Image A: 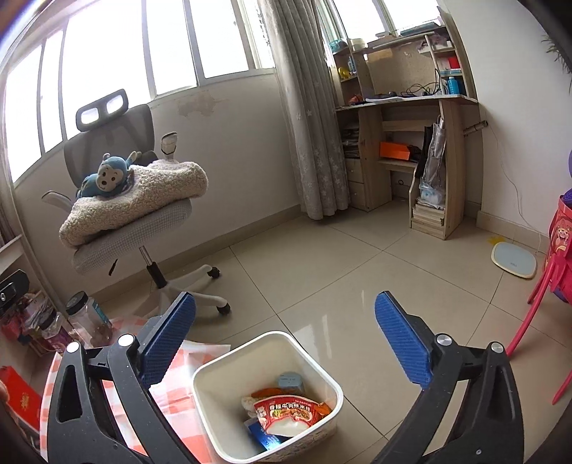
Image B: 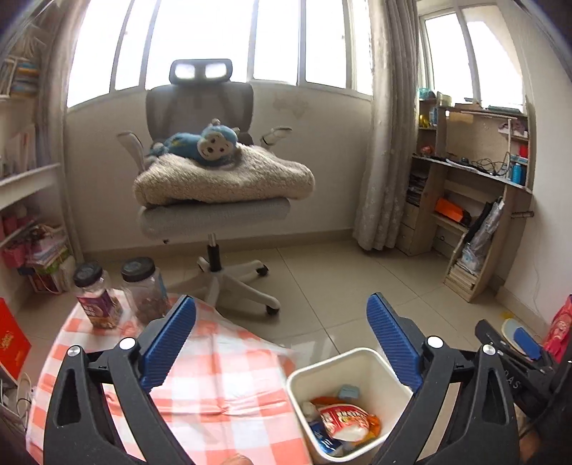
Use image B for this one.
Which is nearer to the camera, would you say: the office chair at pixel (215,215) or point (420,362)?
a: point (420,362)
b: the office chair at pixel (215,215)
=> a
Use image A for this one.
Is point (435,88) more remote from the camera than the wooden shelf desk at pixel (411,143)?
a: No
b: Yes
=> a
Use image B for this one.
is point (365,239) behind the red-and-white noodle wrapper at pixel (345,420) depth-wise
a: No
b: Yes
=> b
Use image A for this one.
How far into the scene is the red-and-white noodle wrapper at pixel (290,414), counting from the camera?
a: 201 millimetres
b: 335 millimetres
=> b
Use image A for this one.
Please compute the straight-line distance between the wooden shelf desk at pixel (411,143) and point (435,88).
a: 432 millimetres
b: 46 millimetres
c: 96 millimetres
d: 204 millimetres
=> a
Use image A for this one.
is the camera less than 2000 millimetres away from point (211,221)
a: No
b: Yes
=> b
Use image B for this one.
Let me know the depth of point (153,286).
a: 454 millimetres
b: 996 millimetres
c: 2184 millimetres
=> a
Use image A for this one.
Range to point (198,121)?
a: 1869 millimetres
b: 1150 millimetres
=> b
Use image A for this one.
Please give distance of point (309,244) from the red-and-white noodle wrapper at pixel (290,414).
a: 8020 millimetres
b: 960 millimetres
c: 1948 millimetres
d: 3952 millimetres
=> b
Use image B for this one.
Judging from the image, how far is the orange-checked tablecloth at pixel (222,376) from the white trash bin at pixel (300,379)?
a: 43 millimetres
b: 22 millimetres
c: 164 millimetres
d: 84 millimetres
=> c
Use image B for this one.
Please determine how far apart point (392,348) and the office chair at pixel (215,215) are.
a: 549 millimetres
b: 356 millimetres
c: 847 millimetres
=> a
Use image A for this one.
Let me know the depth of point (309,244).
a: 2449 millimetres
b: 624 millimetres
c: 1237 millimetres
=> c
